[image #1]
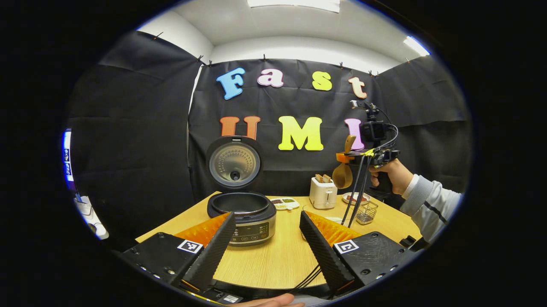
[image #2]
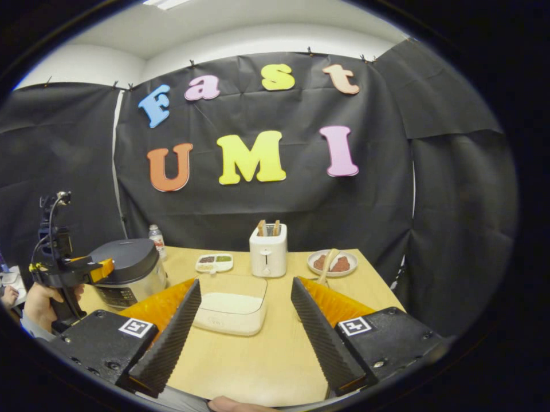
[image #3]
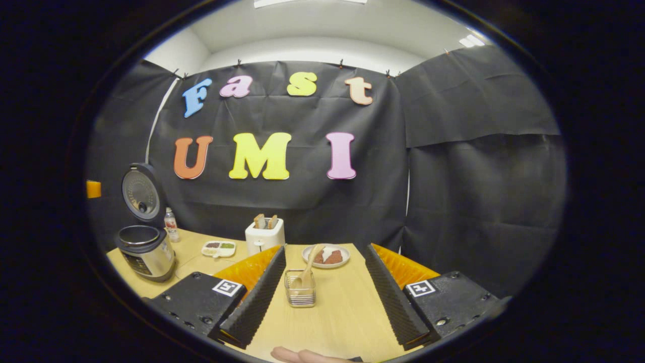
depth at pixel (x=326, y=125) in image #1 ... 97.4 cm.
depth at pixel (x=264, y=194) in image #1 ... 96.6 cm.
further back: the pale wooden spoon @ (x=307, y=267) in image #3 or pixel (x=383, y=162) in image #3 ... Pixel (x=383, y=162) in image #3.
